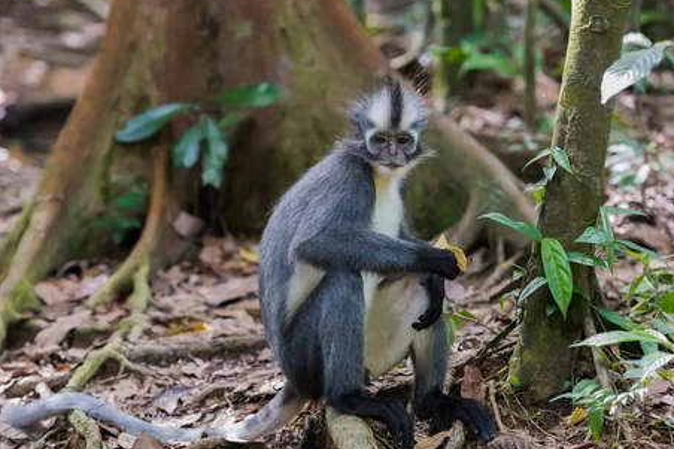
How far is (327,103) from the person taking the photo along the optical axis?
7.03m

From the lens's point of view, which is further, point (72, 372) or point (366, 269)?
point (72, 372)

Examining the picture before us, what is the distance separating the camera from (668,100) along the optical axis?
8.23 meters

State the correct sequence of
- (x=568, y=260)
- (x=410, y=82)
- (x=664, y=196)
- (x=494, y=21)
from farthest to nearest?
(x=494, y=21) → (x=664, y=196) → (x=410, y=82) → (x=568, y=260)

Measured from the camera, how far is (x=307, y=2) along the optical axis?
709cm

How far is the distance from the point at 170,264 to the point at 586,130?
12.0 feet

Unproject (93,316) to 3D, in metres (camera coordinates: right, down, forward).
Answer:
(-1.47, 0.56, 6.08)

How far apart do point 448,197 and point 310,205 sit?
2.40m

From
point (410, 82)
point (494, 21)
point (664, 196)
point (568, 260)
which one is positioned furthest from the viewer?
point (494, 21)

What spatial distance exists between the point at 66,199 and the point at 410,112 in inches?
121

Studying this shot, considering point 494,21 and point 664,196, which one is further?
point 494,21

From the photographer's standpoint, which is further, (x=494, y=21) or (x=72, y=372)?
(x=494, y=21)

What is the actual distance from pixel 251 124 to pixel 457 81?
2337 mm

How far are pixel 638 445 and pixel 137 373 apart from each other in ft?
8.74

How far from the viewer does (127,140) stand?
6898 mm

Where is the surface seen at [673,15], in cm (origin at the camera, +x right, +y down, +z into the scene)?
(296, -184, 898)

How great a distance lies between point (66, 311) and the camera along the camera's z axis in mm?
6235

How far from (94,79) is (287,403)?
3.54 meters

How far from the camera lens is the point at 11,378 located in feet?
18.0

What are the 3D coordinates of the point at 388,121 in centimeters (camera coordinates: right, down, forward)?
(23, -47, 463)

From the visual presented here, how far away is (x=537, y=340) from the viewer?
13.5 ft

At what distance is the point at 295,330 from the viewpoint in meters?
4.39

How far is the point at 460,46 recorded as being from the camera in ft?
27.9
